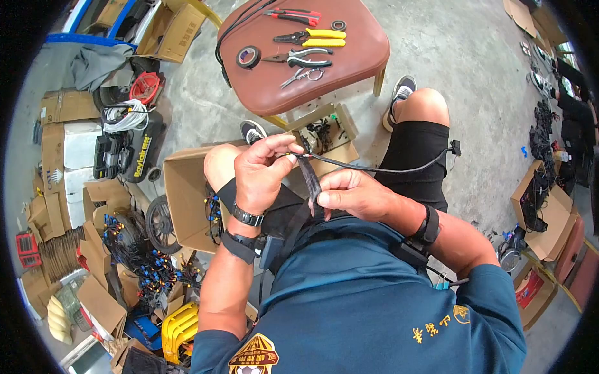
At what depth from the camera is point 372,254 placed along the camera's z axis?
275 mm

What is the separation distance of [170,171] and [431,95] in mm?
978

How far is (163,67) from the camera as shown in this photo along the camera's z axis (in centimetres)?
95.3

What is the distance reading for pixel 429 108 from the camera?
0.29 metres

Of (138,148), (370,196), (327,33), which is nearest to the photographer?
(370,196)

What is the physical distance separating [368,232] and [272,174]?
20.2 centimetres

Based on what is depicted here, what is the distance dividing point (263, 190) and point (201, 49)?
120.3 cm

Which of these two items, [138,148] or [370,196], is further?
[138,148]

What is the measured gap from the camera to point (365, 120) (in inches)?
30.47

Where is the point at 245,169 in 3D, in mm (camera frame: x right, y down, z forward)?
(-74, -24, 266)

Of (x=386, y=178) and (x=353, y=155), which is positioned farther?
(x=353, y=155)

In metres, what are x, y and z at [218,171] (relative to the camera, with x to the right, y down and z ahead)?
(-0.184, -0.037, 0.423)

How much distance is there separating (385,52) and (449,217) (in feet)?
1.17

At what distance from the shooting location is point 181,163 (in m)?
0.84

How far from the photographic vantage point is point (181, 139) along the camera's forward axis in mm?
1027

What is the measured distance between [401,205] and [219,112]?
971 millimetres

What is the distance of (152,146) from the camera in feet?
3.23

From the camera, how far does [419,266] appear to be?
0.899 ft

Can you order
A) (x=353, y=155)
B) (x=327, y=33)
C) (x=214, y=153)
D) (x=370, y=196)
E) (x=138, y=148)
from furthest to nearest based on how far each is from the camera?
(x=138, y=148) → (x=353, y=155) → (x=214, y=153) → (x=327, y=33) → (x=370, y=196)

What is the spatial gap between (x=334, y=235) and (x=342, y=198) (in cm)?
12.2

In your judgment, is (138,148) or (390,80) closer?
(390,80)

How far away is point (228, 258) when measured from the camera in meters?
0.29

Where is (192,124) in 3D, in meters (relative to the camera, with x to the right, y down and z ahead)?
(-0.628, -0.364, 0.996)
